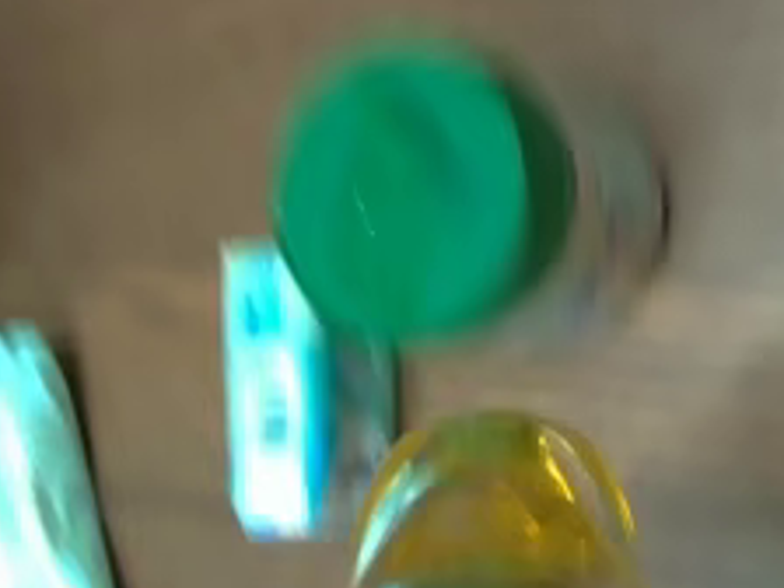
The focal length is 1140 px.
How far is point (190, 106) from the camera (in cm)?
37.1
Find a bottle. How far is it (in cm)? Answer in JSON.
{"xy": [463, 183], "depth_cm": 23.4}
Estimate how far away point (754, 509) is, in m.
0.299
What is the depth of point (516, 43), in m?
0.315
